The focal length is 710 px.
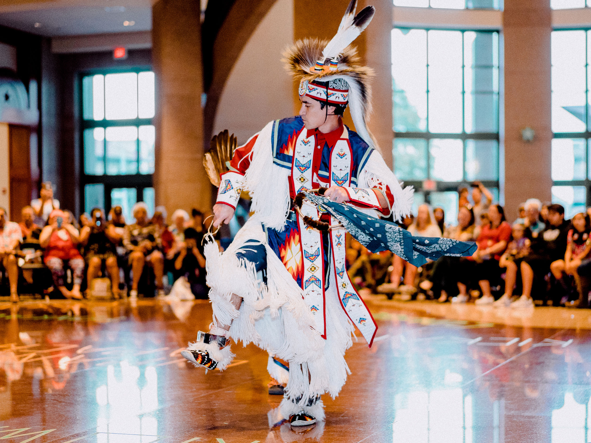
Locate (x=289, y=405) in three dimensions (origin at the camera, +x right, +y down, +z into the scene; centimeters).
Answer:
(-3, 89, 340)

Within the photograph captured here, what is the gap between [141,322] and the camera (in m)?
7.22

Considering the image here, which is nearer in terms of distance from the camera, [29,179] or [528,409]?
[528,409]

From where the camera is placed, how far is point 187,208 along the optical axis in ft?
49.1

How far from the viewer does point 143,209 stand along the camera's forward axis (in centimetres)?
1109

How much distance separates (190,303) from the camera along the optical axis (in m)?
9.40

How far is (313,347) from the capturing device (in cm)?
331

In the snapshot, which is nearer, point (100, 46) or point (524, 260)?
point (524, 260)

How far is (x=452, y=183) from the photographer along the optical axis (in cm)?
1970

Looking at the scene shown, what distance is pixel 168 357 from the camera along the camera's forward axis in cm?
516

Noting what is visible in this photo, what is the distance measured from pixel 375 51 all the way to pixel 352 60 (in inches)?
292

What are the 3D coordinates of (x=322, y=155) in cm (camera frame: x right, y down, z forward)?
(14, -33, 352)

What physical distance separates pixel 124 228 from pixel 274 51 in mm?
7116

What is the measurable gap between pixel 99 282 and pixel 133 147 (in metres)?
10.8

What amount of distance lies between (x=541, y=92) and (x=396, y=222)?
11.8 m

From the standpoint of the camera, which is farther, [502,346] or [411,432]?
[502,346]

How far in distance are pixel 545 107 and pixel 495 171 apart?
2196mm

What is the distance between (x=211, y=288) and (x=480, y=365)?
2.26m

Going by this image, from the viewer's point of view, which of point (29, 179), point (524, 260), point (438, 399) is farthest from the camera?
point (29, 179)

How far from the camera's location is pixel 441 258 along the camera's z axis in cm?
932

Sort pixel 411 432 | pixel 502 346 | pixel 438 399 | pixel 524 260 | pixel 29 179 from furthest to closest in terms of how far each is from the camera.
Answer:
pixel 29 179, pixel 524 260, pixel 502 346, pixel 438 399, pixel 411 432

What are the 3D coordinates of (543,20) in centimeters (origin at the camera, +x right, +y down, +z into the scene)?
(652, -529, 1844)

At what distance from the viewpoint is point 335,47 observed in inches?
138
